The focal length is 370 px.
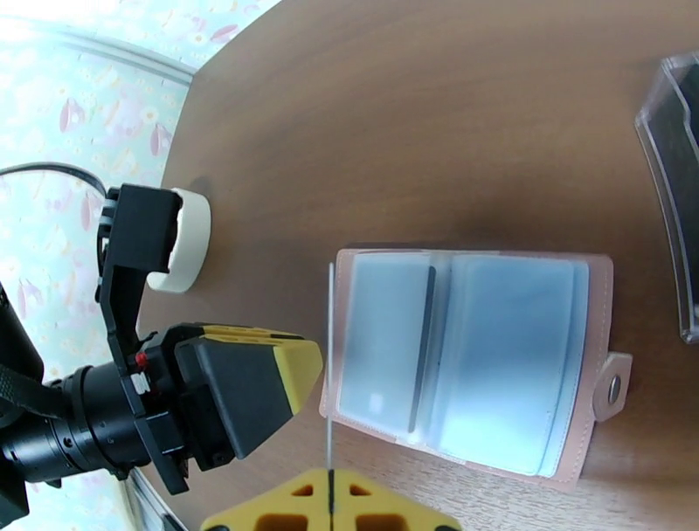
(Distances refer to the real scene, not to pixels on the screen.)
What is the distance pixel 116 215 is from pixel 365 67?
0.685 ft

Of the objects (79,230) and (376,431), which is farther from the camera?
(79,230)

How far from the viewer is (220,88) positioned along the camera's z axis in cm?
42.8

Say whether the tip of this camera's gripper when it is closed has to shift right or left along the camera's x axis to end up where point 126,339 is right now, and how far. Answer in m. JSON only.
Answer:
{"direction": "left", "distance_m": 0.109}

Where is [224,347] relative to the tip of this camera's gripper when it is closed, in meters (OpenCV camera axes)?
(-0.061, -0.020, 0.083)

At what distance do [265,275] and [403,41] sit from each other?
21.4 cm

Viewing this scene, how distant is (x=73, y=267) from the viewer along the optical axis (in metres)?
0.472

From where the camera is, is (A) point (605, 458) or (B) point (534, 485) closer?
(A) point (605, 458)

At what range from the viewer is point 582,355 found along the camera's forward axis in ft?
0.433

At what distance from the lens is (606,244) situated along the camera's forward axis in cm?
13.1

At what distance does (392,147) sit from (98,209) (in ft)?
1.721

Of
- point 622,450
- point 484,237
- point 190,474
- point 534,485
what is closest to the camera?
point 622,450

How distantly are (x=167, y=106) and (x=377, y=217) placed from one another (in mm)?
574

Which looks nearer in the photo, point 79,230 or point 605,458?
point 605,458

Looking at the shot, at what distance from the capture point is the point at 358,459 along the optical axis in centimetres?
20.8

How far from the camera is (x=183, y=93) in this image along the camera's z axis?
0.580m

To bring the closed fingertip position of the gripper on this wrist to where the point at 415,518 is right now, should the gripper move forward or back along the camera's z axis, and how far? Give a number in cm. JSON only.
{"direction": "back", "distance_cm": 2.5}

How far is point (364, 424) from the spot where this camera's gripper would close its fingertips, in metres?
0.117

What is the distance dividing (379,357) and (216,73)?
491 millimetres

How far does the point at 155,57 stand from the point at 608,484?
2.611 ft

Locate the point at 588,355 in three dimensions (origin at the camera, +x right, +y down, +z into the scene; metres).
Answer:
(0.106, 0.029, 0.132)

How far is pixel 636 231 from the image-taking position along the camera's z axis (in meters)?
0.121

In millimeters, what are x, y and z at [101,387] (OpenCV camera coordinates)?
(-125, 51, 153)

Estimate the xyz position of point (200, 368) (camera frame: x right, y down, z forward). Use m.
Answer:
(-0.071, 0.039, 0.169)

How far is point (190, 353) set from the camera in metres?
0.169

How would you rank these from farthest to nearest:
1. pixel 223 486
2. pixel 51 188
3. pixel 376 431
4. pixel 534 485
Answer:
1. pixel 51 188
2. pixel 223 486
3. pixel 376 431
4. pixel 534 485

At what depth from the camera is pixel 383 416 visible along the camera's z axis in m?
0.194
